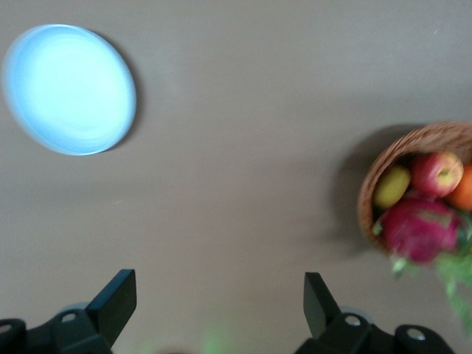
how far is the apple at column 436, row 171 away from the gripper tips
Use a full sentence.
The distance separating the apple at column 436, row 171 from the fingertips is 0.415 m.
